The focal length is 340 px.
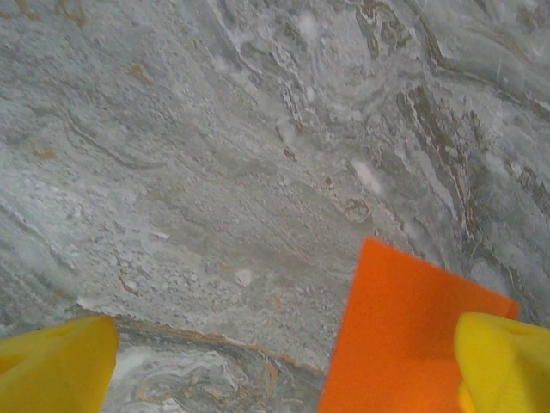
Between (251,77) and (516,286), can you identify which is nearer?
(251,77)

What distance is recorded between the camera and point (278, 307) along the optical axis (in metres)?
0.21

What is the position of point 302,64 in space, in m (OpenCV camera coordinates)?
(0.016, -0.095, 0.226)

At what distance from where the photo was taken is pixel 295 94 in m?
0.22

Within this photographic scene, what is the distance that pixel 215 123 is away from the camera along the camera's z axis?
7.78 inches

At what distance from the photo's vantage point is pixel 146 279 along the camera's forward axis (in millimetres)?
177

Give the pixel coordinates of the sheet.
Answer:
[404,336]

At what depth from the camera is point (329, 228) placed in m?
0.23

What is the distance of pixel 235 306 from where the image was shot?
19.7 centimetres

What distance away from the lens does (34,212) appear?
15.7 centimetres

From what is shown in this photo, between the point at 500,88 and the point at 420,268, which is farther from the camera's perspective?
the point at 500,88

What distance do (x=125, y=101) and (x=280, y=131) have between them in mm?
91

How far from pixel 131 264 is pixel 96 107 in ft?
0.27

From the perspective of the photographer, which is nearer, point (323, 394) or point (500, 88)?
point (323, 394)

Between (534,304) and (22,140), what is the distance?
1.402 ft

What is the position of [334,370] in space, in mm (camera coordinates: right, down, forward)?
(37, 109, 224)

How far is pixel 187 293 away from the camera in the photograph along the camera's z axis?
0.18 metres

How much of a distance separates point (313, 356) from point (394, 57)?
0.754ft
